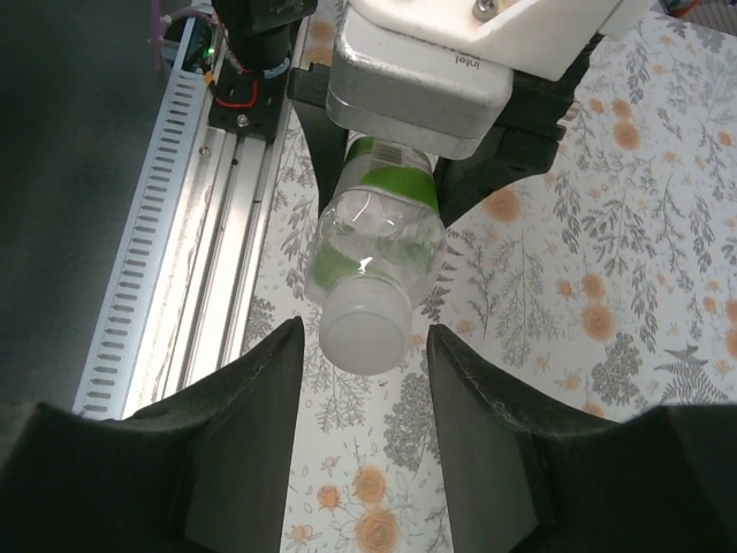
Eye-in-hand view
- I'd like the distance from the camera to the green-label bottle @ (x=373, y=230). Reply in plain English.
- The green-label bottle @ (x=373, y=230) lies at roughly 0.182 m from the camera.
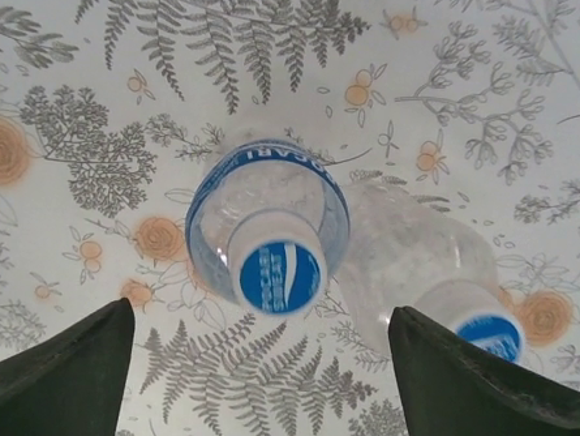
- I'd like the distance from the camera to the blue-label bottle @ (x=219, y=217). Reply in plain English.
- The blue-label bottle @ (x=219, y=217) lies at roughly 0.183 m from the camera.
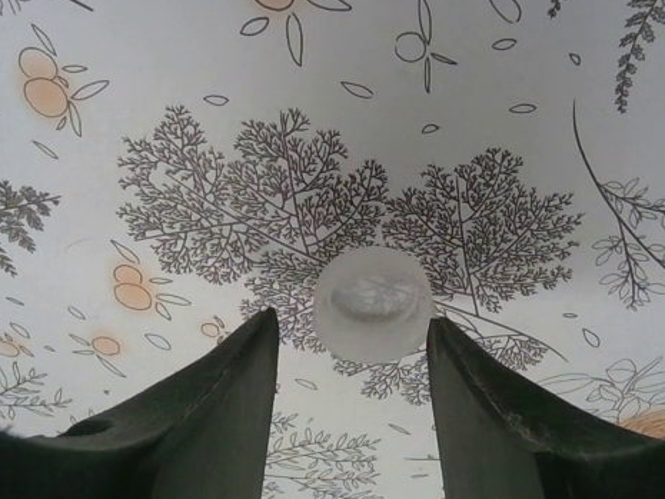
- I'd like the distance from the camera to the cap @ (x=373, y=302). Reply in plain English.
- The cap @ (x=373, y=302) lies at roughly 0.154 m from the camera.
